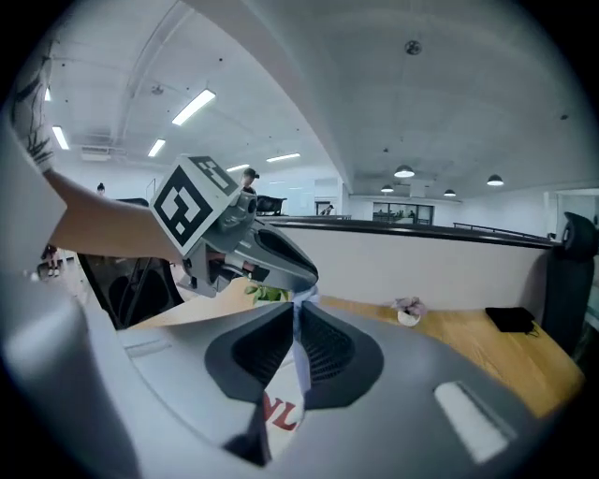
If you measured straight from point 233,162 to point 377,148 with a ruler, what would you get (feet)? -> 18.3 ft.
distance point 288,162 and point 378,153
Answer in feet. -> 10.9 ft.
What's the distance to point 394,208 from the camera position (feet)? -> 18.0 ft.
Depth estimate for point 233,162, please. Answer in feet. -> 17.6 ft.
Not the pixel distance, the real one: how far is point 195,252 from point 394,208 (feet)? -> 22.6 ft.
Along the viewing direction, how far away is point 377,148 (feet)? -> 12.7 ft.
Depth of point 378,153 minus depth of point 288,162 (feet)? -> -3.3 ft.
